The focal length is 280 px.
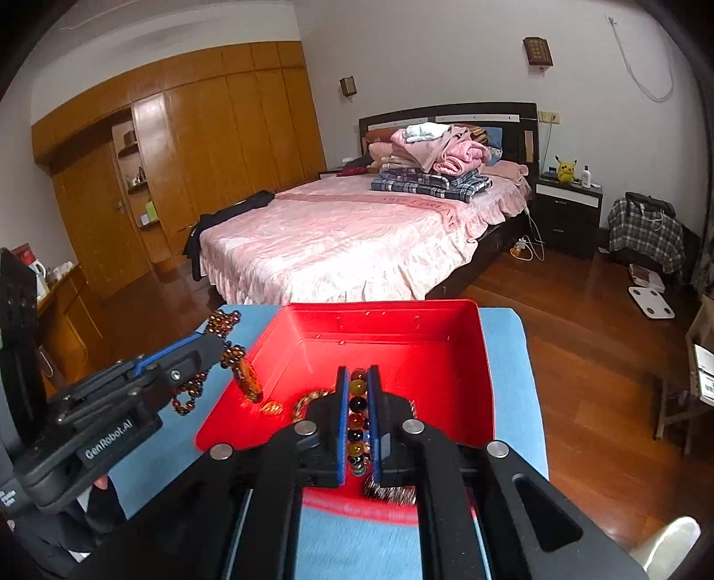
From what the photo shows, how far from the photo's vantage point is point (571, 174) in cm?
119.7

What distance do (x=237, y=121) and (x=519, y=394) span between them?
3533mm

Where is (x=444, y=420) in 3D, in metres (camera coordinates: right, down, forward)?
(0.089, 0.118, 0.252)

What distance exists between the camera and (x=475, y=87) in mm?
1576

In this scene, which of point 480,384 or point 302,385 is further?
point 302,385

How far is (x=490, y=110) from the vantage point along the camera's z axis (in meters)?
1.599

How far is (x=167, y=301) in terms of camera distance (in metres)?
2.011

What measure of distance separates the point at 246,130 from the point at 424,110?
2037 mm

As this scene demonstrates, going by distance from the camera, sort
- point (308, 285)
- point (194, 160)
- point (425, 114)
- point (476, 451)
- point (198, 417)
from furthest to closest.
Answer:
point (194, 160), point (425, 114), point (308, 285), point (198, 417), point (476, 451)

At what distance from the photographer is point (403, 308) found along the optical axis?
0.326 meters

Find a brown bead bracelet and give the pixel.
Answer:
[306,399]

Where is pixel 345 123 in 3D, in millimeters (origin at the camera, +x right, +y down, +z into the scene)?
(-143, -2212, 2835)

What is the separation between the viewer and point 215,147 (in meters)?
2.442

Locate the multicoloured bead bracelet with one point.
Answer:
[357,424]

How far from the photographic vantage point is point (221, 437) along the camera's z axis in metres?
0.225

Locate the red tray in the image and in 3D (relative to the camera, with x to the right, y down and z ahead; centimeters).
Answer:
(446,357), at (11.0, 6.5, 32.1)

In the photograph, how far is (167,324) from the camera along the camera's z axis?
5.470ft

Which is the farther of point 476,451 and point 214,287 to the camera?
point 214,287

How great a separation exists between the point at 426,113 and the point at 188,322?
264.8 centimetres

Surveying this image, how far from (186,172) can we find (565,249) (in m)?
3.565

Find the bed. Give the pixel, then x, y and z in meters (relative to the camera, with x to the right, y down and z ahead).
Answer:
(357, 237), at (0.001, -0.219, 0.875)
